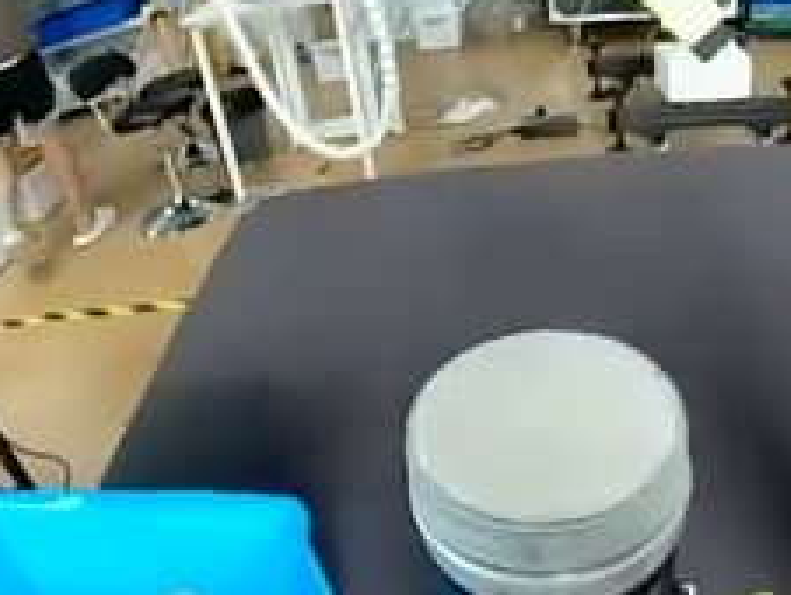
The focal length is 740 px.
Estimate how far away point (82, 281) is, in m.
2.183
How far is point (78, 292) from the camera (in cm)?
214.2
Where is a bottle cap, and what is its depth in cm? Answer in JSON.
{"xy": [544, 432], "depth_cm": 9.9}
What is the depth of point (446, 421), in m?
0.102
